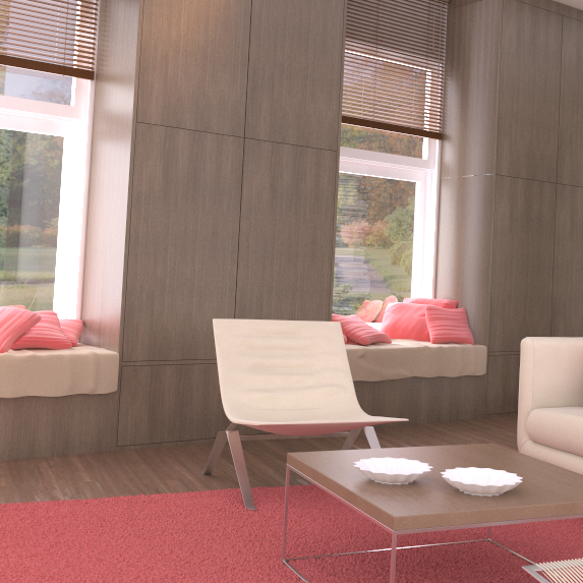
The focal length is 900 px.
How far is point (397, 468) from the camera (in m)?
2.800
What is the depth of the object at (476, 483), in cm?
272.9
